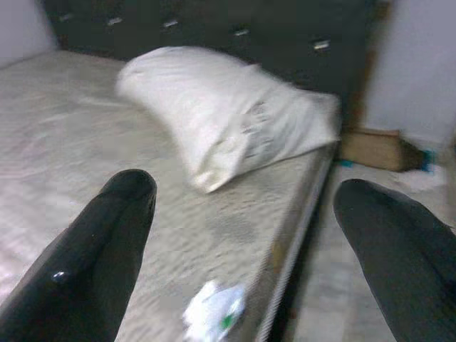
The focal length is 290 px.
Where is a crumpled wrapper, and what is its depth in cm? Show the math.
Position in the image: (211, 319)
Edges: (184, 311), (243, 311)
Span in pixels = 243 − 184 = 59 px
Physical span ≈ 8.6 cm
Distance from the camera = focal length × physical span / span in pixels = 290 × 8.6 / 59 = 42.3 cm
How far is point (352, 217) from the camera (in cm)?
9.4
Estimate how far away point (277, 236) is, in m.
0.545
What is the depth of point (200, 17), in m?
1.061
